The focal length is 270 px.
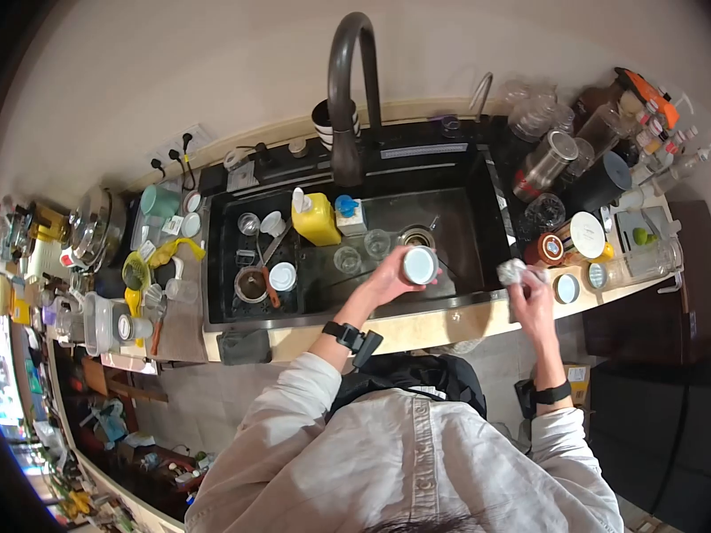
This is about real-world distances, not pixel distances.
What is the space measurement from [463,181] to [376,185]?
248 mm

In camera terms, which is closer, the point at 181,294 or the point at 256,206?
the point at 181,294

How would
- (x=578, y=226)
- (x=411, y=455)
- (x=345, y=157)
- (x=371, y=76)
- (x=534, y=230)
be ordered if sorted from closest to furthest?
(x=411, y=455), (x=345, y=157), (x=371, y=76), (x=578, y=226), (x=534, y=230)

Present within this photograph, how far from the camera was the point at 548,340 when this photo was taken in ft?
1.11

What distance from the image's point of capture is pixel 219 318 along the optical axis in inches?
24.08

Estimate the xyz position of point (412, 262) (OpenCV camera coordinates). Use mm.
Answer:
(101, -7, 475)

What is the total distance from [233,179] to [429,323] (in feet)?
1.90

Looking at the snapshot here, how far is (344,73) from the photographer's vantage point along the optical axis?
236 mm

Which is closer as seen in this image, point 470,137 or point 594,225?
point 594,225

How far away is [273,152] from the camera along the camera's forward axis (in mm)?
581

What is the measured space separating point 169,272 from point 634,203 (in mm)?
1265

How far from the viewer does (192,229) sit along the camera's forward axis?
1.985ft

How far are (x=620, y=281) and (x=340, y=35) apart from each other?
78.6 cm

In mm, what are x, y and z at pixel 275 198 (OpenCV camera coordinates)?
(-212, -176, 681)

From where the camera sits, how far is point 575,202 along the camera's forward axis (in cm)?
41.0

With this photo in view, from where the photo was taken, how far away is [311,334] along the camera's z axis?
21.18 inches

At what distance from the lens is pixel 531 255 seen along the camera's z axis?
0.52m

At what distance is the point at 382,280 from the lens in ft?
1.47

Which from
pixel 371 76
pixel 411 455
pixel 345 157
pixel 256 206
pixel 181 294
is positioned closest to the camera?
pixel 411 455

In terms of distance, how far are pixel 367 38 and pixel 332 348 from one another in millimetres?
479

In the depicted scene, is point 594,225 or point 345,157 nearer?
point 345,157

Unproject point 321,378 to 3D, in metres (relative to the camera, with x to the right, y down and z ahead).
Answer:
(-0.050, 0.155, 0.358)

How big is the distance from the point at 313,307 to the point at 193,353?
37.6 centimetres
